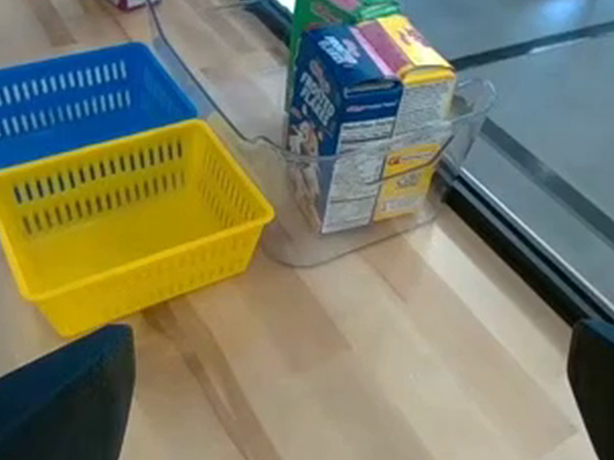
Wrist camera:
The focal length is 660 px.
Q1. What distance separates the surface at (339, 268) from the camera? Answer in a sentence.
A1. The estimated depth of the surface at (339, 268) from the camera is 457 mm.

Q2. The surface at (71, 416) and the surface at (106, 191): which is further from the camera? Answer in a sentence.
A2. Of the surface at (71, 416) and the surface at (106, 191), the one with the larger depth is the surface at (106, 191).

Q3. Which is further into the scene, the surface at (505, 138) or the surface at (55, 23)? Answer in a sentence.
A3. Out of the surface at (505, 138) and the surface at (55, 23), the one further from the camera is the surface at (505, 138).

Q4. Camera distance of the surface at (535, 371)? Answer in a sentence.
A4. The surface at (535, 371) is at a depth of 410 mm.

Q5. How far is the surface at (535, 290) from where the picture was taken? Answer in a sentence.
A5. The distance between the lens and the surface at (535, 290) is 457 mm.

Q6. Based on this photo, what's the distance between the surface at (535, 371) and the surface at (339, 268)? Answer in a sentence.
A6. distance from the surface at (535, 371) to the surface at (339, 268) is roughly 144 mm

